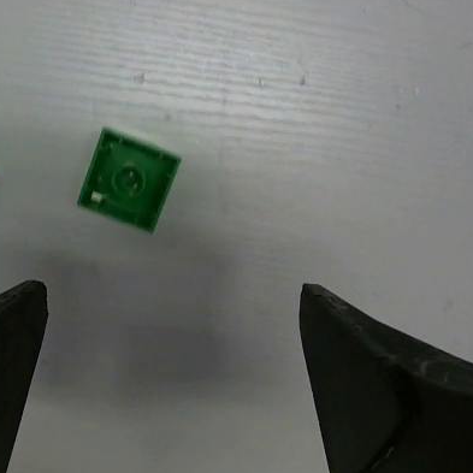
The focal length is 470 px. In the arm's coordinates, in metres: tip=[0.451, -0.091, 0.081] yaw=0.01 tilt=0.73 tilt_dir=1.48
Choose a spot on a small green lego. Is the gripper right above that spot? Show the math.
Small green lego: at (130, 173)
Going straight down, the gripper lands at: (164, 256)
Offset right in the image ≈ -0.014 m
Offset up in the image ≈ 0.037 m
Image right, in the arm's axes = (cos(yaw), sin(yaw)) = (cos(0.01), sin(0.01)) = (1.000, 0.010)
Image up, in the arm's axes = (-sin(yaw), cos(yaw)) = (-0.010, 1.000)
Move = offset right × image right + offset up × image up = -0.014 × (1.000, 0.010) + 0.037 × (-0.010, 1.000) = (-0.014, 0.037) m
New position = tip + move = (0.451, -0.091) + (-0.014, 0.037) = (0.437, -0.054) m
Distance to move = √((-0.014)² + 0.037²) = 0.040 m
Lined up (within 0.02 m)? 0.040 ≥ 0.02, so no
